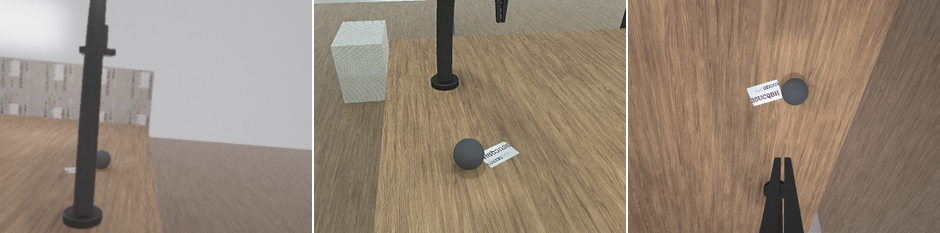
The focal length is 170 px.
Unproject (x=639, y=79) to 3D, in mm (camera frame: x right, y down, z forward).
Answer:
(-368, -93, 434)

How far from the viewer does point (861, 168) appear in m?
1.594

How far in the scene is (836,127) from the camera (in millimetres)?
511

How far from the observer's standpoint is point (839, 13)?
0.376 metres

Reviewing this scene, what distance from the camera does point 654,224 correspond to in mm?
700

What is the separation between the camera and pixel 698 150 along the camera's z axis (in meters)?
0.539

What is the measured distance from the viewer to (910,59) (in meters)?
1.148

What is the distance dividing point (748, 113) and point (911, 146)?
163.1 centimetres

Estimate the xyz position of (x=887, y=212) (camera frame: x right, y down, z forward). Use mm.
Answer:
(1193, 1119, 1916)

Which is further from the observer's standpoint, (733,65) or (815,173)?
(815,173)

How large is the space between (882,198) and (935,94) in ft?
3.876

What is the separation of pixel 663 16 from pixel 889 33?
121.7 centimetres

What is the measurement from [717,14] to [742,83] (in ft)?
0.523

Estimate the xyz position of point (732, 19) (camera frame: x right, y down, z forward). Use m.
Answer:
(-0.116, -0.219, 0.377)

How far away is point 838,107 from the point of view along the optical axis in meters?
0.482

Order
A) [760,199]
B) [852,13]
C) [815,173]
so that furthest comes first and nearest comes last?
[760,199]
[815,173]
[852,13]

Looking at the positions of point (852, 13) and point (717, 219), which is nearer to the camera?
point (852, 13)

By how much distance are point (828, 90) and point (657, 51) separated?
0.436 meters

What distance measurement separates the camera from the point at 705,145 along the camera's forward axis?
1.736 feet

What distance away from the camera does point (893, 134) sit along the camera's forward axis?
1428 millimetres

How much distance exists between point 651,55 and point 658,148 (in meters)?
0.287

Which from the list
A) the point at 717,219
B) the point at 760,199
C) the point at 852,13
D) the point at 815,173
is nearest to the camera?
the point at 852,13
